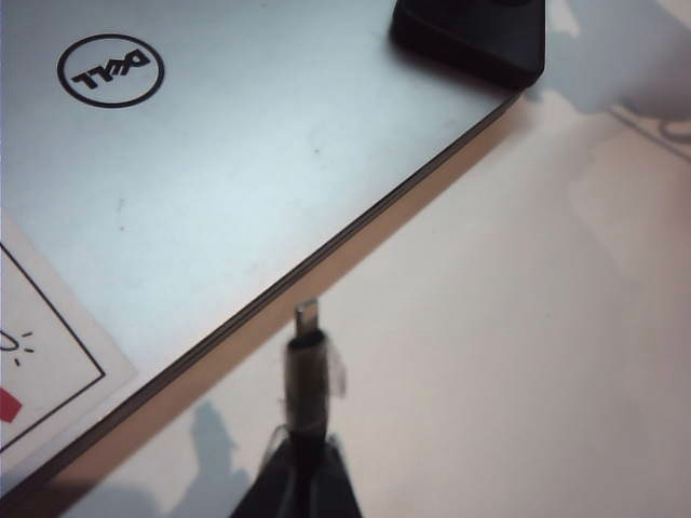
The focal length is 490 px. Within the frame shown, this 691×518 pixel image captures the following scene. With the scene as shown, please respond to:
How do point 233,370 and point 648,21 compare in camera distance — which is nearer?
point 233,370

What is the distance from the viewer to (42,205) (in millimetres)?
172

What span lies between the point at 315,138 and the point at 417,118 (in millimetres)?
51

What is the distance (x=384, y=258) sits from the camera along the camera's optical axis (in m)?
0.213

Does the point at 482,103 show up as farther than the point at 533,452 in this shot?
Yes

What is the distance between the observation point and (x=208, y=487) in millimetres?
162

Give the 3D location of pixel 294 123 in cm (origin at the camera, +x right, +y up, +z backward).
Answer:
(-2.6, 5.9, -21.0)

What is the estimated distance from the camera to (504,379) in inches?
7.90

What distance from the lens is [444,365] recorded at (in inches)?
7.79

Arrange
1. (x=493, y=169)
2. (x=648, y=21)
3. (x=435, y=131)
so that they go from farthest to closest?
1. (x=648, y=21)
2. (x=493, y=169)
3. (x=435, y=131)

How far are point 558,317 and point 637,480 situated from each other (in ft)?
0.228

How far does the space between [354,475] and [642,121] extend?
256mm

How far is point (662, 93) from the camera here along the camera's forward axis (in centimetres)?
30.2

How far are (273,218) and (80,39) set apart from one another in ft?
0.371

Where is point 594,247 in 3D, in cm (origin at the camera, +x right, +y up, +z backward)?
(11.7, 0.6, -24.0)

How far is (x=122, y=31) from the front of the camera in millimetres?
211

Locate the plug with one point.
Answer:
[308,362]

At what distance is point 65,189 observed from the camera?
17.6 centimetres
